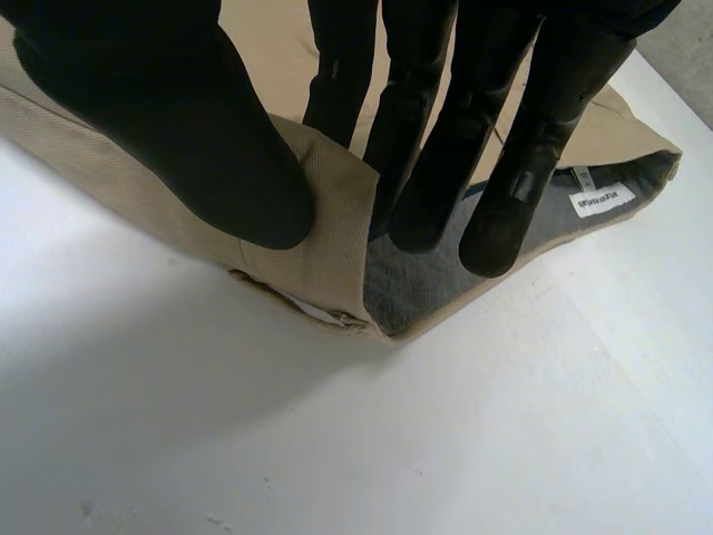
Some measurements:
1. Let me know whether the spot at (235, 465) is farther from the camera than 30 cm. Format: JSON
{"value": false}
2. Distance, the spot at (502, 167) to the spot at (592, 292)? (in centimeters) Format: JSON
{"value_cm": 16.7}
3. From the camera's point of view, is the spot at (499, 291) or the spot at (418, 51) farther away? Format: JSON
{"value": "spot at (499, 291)"}
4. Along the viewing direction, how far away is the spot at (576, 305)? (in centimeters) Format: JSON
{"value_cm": 23.5}
